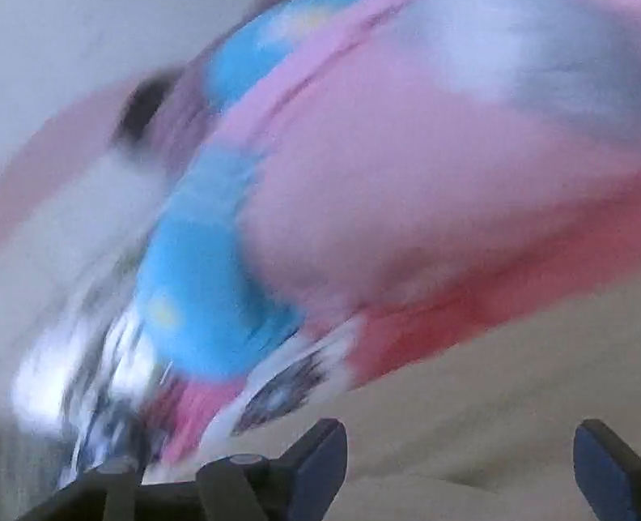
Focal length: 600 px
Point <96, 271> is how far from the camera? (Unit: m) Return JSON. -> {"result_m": 1.266}
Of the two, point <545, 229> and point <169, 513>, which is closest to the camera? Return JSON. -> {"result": "point <169, 513>"}
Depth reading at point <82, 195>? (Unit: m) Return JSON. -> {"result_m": 1.345}
